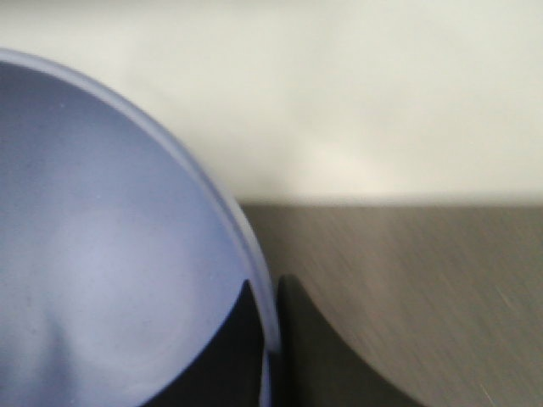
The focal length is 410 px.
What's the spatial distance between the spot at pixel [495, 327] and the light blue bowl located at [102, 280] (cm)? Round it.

It comes to 30 centimetres.

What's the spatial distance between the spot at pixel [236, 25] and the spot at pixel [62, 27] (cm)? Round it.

It comes to 15 centimetres.

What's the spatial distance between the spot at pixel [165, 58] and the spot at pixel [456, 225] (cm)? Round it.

It comes to 31 centimetres.

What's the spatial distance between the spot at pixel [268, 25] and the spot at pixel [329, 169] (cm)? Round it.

It comes to 16 centimetres.

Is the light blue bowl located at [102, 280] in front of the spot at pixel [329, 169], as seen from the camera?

Yes.

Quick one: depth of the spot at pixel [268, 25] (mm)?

The camera is 339 millimetres from the spot at pixel [268, 25].

